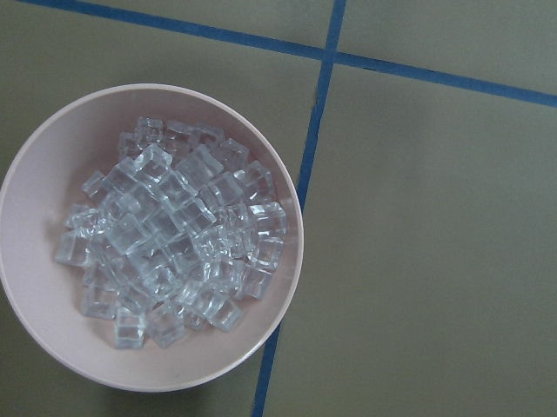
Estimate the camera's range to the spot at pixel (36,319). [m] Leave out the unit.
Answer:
0.272
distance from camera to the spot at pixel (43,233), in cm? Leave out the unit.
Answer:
29.9
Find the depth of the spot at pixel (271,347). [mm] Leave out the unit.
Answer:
361
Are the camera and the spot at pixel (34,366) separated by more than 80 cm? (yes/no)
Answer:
No.
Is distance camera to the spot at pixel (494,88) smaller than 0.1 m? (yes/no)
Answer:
No.
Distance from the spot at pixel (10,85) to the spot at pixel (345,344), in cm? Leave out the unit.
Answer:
37.4
